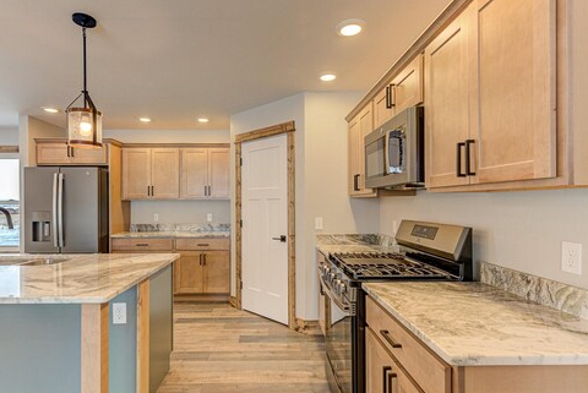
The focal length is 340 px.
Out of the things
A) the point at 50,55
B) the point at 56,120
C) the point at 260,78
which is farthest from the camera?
the point at 56,120

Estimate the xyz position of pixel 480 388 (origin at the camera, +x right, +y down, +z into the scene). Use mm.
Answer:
(526, 548, 1010)

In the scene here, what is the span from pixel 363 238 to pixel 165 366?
2149 mm

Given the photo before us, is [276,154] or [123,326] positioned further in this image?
[276,154]

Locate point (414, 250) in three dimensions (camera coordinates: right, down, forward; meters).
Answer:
(0.84, 0.38, 2.49)

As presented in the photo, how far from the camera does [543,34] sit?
1.08 meters

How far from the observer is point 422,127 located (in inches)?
75.4

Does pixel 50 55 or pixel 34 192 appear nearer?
pixel 50 55

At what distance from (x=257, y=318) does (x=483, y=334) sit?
312 centimetres

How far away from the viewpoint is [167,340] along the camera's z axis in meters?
2.61

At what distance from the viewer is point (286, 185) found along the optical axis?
12.2 ft

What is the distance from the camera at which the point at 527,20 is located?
3.77 ft

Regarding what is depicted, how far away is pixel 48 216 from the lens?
4.00 meters

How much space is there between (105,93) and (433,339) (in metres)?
3.69

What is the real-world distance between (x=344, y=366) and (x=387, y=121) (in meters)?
1.52

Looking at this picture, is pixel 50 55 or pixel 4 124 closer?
pixel 50 55

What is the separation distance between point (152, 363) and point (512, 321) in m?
2.11

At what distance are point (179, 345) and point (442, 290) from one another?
2497mm

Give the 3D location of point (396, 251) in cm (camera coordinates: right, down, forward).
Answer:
(86, 48, 301)

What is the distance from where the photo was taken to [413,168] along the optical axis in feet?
6.24

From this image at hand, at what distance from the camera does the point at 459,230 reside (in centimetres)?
198

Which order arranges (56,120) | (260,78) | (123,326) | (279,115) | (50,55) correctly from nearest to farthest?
(123,326) < (50,55) < (260,78) < (279,115) < (56,120)

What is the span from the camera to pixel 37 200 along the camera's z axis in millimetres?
3988
